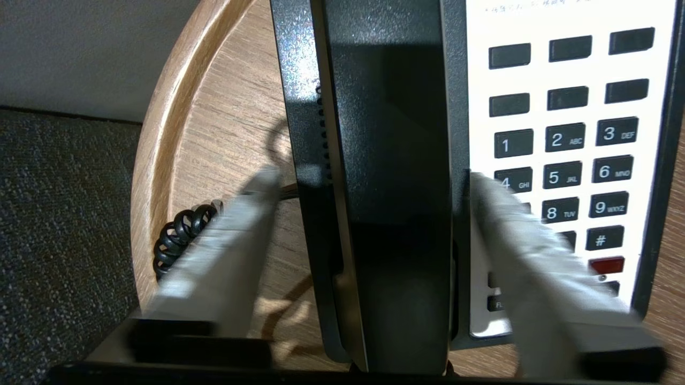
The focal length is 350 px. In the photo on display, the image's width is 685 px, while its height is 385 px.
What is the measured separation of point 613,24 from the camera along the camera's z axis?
0.129m

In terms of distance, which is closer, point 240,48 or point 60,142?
point 240,48

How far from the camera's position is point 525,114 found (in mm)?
137

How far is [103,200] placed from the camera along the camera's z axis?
1.422ft

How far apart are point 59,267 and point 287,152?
0.309 metres

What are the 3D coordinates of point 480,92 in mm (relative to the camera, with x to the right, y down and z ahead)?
(52, -41, 135)

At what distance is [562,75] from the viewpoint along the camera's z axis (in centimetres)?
13.3

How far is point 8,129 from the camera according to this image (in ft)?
1.178

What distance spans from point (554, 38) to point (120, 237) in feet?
1.603

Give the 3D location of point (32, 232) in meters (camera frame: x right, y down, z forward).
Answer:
(-0.300, 0.033, 0.327)

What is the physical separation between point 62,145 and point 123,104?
123 mm

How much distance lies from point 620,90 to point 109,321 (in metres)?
0.461

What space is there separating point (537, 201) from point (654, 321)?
5.59 inches

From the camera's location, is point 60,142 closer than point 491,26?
No

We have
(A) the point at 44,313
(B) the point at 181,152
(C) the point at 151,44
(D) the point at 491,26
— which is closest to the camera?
(D) the point at 491,26

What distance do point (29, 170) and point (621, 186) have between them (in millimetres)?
492

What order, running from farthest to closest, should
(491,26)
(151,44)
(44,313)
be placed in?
1. (151,44)
2. (44,313)
3. (491,26)

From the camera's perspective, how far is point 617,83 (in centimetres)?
13.3

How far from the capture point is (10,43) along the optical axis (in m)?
0.299

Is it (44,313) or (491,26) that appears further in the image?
(44,313)

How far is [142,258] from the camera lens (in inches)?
7.10

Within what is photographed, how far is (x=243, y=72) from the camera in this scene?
0.567 feet

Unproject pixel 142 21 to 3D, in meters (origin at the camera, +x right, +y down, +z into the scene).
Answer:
(-0.215, -0.186, 0.361)
